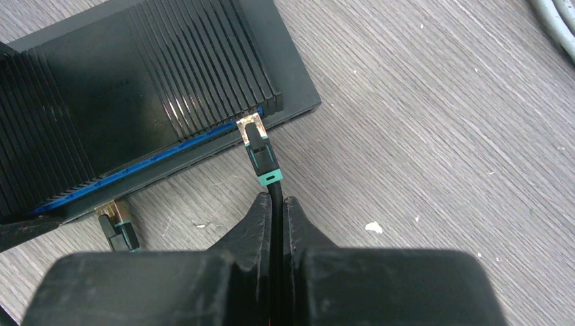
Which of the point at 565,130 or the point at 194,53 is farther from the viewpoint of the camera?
the point at 565,130

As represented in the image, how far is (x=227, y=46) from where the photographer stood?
0.440 feet

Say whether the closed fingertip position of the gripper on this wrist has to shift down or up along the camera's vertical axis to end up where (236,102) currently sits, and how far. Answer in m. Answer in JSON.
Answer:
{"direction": "up", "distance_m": 0.047}

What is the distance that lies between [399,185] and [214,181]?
113mm

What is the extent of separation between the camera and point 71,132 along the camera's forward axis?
0.128 meters

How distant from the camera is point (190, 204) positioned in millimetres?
176

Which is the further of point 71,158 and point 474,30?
point 474,30

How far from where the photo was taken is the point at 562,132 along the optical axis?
0.606ft

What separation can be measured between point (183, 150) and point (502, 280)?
20.4 centimetres

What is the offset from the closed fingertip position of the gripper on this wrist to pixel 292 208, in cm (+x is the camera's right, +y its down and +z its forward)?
(0.7, -0.1, -2.9)

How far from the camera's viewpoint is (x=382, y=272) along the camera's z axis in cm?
3.3

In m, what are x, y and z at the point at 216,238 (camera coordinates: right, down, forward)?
(-0.040, 0.043, 0.175)

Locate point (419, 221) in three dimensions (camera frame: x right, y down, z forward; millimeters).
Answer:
(83, 34, 179)

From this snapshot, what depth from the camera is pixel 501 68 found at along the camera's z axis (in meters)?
0.185

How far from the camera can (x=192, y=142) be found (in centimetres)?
14.0

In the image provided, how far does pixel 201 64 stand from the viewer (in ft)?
0.434

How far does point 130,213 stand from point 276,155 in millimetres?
94

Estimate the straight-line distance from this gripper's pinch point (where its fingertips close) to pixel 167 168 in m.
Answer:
0.060

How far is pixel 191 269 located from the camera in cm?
3.3

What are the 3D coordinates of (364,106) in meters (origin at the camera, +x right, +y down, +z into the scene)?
(0.050, -0.038, 0.182)

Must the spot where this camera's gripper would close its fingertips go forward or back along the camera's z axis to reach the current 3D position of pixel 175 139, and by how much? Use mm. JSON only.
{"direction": "back", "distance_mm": 20}

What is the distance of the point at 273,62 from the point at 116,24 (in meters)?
0.076

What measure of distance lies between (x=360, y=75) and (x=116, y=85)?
0.135m

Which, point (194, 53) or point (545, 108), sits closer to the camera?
point (194, 53)

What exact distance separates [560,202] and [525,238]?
1.26 inches
